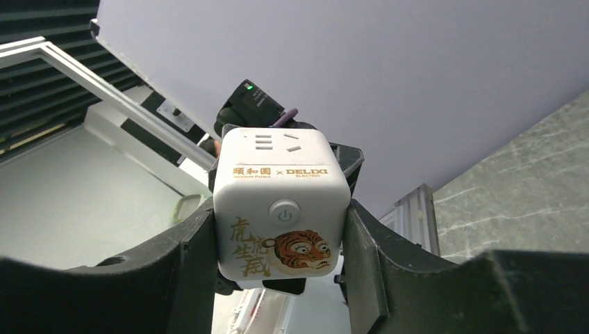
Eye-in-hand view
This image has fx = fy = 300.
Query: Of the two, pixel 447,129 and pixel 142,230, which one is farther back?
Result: Pixel 142,230
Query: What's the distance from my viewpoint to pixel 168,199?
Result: About 333.9 cm
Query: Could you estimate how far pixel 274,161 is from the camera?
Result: About 12.8 cm
